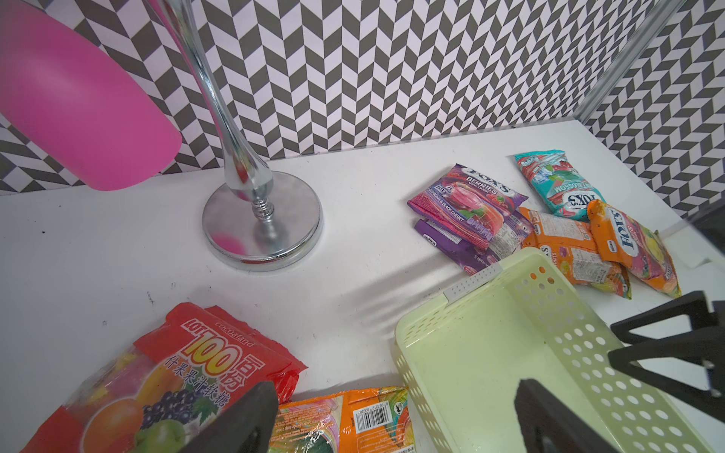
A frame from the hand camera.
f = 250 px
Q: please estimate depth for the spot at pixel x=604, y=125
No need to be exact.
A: Approx. 0.70 metres
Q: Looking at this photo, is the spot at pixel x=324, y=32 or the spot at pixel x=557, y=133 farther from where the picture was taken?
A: The spot at pixel x=557, y=133
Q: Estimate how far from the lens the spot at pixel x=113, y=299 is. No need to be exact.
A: Approx. 0.30 metres
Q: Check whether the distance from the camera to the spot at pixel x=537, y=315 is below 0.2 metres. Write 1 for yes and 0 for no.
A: 0
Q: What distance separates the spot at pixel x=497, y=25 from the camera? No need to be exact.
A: Approx. 0.43 metres
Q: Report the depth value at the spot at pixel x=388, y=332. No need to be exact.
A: Approx. 0.33 metres
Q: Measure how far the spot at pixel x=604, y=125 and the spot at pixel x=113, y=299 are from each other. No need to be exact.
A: Approx. 1.08 metres
